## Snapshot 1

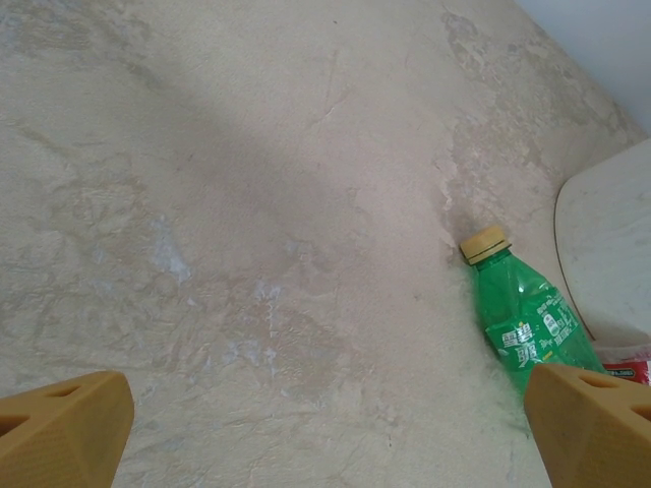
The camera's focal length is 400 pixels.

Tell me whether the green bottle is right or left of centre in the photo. Right
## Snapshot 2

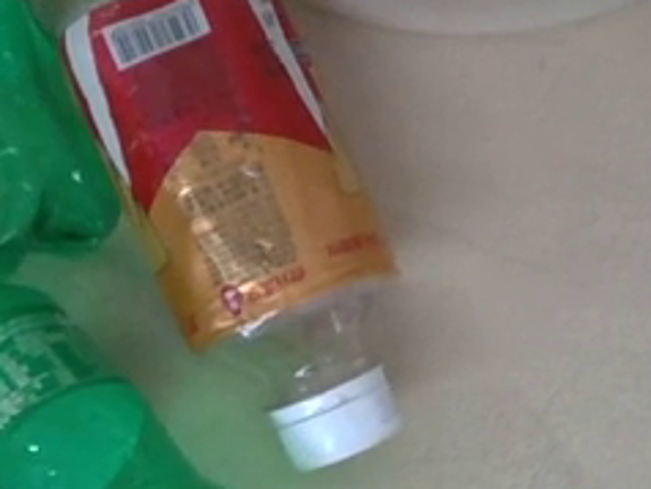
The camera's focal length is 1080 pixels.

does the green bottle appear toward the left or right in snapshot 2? Left
